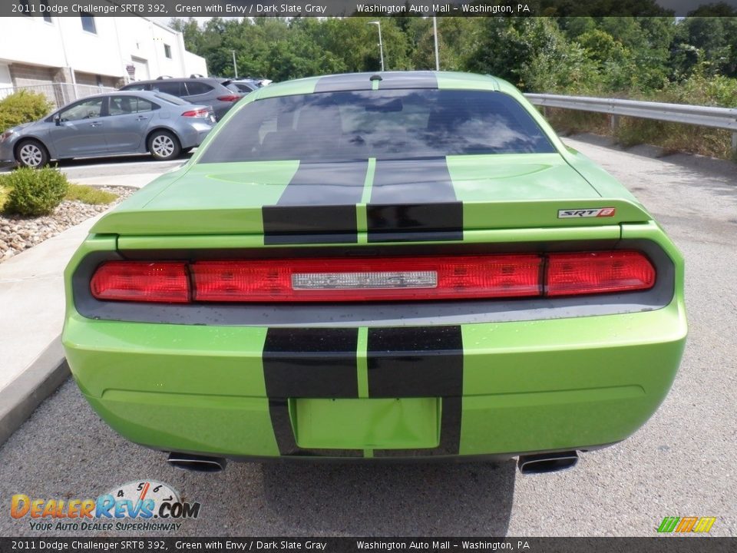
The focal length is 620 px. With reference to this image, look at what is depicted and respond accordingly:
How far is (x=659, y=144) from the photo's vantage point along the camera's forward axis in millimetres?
10867

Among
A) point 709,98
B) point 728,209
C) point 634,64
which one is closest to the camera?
point 728,209

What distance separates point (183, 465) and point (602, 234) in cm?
161

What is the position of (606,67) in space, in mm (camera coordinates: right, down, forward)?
(7128, -6256, 18406)

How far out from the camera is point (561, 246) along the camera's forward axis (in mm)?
1885

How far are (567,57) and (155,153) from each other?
14679 mm

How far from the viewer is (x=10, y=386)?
3.21 m

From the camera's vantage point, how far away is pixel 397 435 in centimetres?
189

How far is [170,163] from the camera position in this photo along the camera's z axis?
40.0 feet

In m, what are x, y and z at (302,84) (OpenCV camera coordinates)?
(-0.37, -1.06, 3.41)

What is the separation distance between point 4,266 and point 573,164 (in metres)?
5.17

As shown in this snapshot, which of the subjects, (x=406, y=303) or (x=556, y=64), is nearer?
(x=406, y=303)

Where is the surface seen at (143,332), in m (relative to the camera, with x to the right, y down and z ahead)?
(-0.71, 0.18, 1.94)

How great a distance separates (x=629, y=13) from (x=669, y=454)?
8584 centimetres

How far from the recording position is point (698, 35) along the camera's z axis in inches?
2813

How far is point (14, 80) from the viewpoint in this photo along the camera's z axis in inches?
997

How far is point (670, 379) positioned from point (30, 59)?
97.8 ft

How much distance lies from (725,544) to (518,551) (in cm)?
70

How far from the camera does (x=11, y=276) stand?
525cm

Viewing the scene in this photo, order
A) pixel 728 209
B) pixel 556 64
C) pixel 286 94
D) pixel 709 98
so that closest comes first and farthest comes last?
pixel 286 94
pixel 728 209
pixel 709 98
pixel 556 64

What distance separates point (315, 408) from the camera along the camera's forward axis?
1888 mm

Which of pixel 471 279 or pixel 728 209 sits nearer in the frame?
pixel 471 279

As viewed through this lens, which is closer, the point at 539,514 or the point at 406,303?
the point at 406,303
